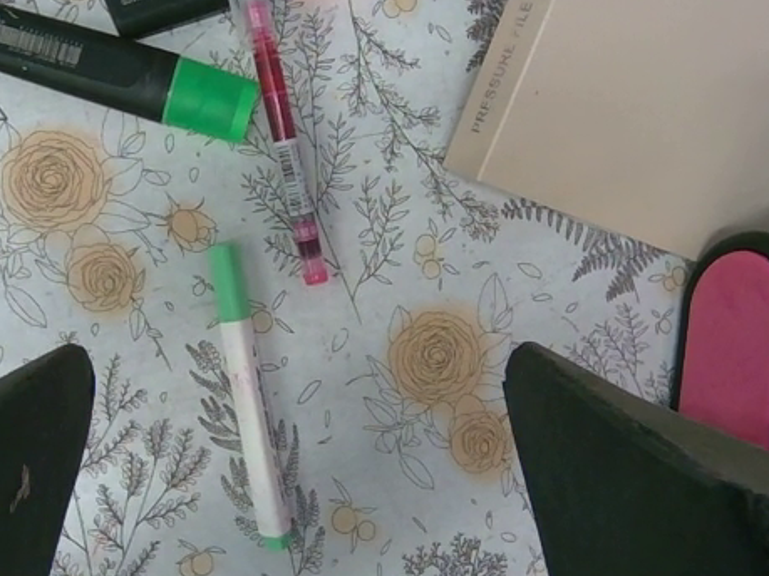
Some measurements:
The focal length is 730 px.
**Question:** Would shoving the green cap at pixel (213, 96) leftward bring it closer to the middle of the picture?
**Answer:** No

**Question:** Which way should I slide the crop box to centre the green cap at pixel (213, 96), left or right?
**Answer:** Left

